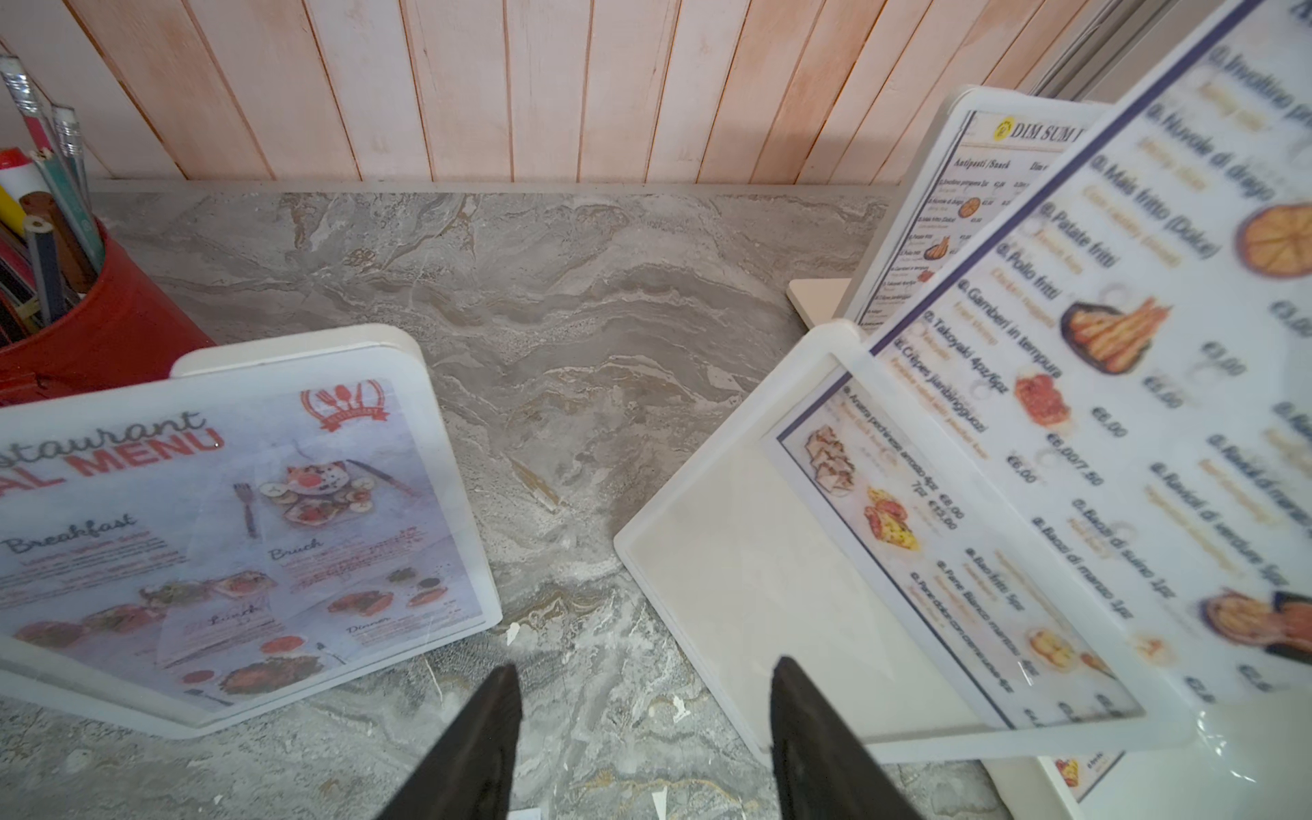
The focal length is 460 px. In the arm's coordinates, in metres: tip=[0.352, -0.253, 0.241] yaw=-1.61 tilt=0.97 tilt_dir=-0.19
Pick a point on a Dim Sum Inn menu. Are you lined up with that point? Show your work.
Dim Sum Inn menu: at (1100, 354)
Spot straight below the gripper: (569, 676)
Gap right in the image ≈ 0.133 m
Gap up in the image ≈ 0.078 m
Image right, in the arm's axes = (cos(yaw), sin(yaw)) = (cos(-1.61), sin(-1.61)) = (-0.039, -0.999)
Image up, in the arm's axes = (-sin(yaw), cos(yaw)) = (0.999, -0.039)
Move = gap right * image right + gap up * image up = 0.133 * (-0.039, -0.999) + 0.078 * (0.999, -0.039) = (0.073, -0.136) m
New position = tip + move = (0.352, -0.253) + (0.073, -0.136) = (0.425, -0.389) m
Distance to move = sqrt(0.073^2 + (-0.136)^2) = 0.154 m
Lined up (within 0.02 m)? 0.154 >= 0.02, so no
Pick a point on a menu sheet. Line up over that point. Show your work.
Menu sheet: at (1004, 146)
Spot straight below the gripper: (569, 676)
Gap right in the image ≈ 0.245 m
Gap up in the image ≈ 0.282 m
Image right, in the arm's axes = (cos(yaw), sin(yaw)) = (cos(-1.61), sin(-1.61)) = (-0.039, -0.999)
Image up, in the arm's axes = (-sin(yaw), cos(yaw)) = (0.999, -0.039)
Move = gap right * image right + gap up * image up = 0.245 * (-0.039, -0.999) + 0.282 * (0.999, -0.039) = (0.272, -0.256) m
New position = tip + move = (0.352, -0.253) + (0.272, -0.256) = (0.624, -0.509) m
Distance to move = sqrt(0.272^2 + (-0.256)^2) = 0.374 m
Lined up before moving (within 0.02 m)? 0.374 >= 0.02, so no
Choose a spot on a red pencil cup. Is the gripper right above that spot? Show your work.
Red pencil cup: at (125, 334)
Spot straight below the gripper: (569, 676)
Gap right in the image ≈ -0.239 m
Gap up in the image ≈ 0.146 m
Image right, in the arm's axes = (cos(yaw), sin(yaw)) = (cos(-1.61), sin(-1.61)) = (-0.039, -0.999)
Image up, in the arm's axes = (-sin(yaw), cos(yaw)) = (0.999, -0.039)
Move = gap right * image right + gap up * image up = -0.239 * (-0.039, -0.999) + 0.146 * (0.999, -0.039) = (0.155, 0.233) m
New position = tip + move = (0.352, -0.253) + (0.155, 0.233) = (0.507, -0.020) m
Distance to move = sqrt(0.155^2 + 0.233^2) = 0.280 m
Lined up (within 0.02 m)? 0.280 >= 0.02, so no
